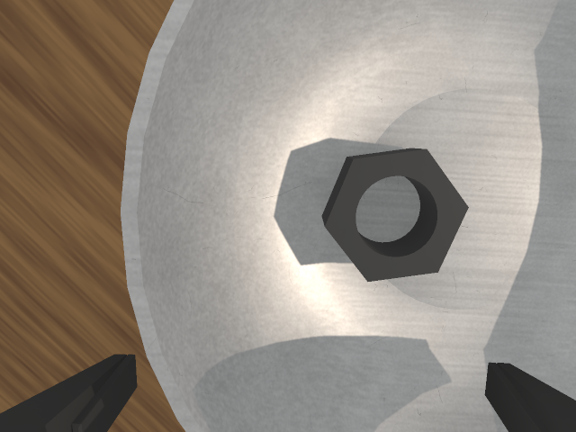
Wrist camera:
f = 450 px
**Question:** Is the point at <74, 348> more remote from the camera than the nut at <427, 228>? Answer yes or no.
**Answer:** Yes

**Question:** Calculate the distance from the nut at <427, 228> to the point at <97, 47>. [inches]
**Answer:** Around 4.1 inches

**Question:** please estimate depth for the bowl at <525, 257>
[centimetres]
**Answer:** Around 13.3 centimetres

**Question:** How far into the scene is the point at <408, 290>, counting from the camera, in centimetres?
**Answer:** Around 13.6 centimetres

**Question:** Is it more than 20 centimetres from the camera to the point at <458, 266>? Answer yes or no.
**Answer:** No

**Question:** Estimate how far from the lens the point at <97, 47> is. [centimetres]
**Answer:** Around 13.1 centimetres

